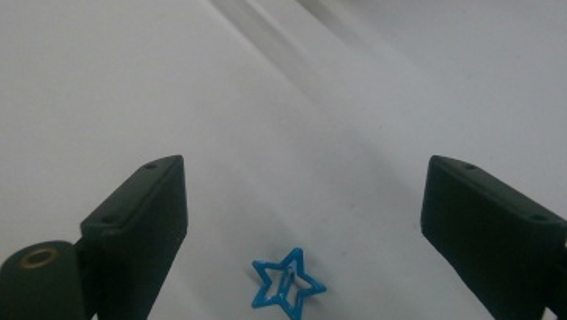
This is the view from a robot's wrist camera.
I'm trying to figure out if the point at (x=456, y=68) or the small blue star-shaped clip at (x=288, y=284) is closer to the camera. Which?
small blue star-shaped clip at (x=288, y=284)
